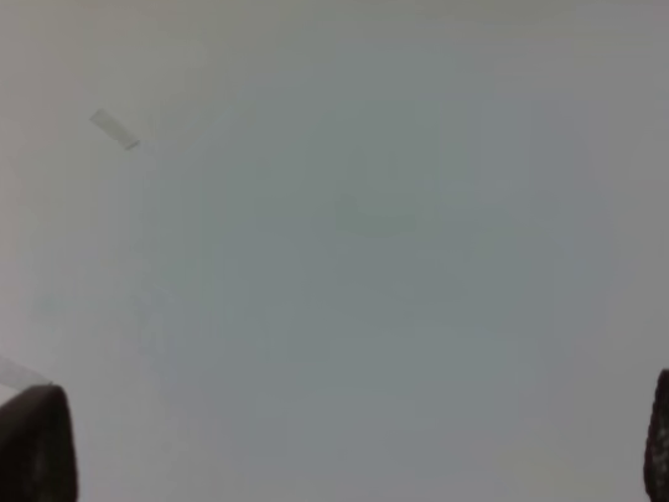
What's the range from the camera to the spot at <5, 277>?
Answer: 36.2 centimeters
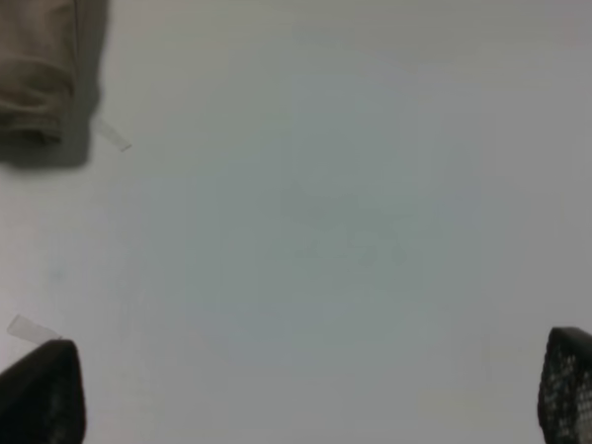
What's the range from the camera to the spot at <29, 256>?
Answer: 35.9 centimeters
